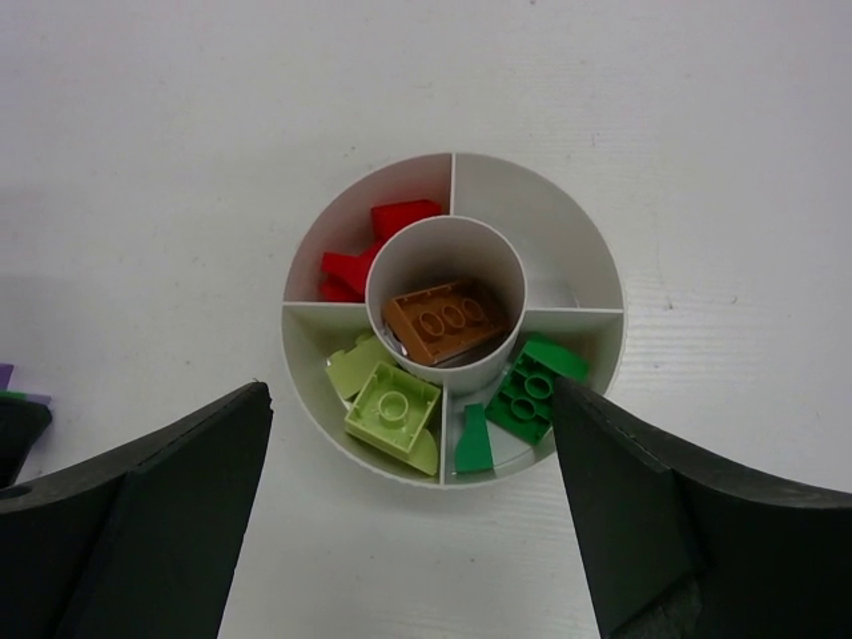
**Question:** which one closer to gripper, the round white dish at (602, 254) or the orange-brown brick at (442, 321)?
**Answer:** The orange-brown brick

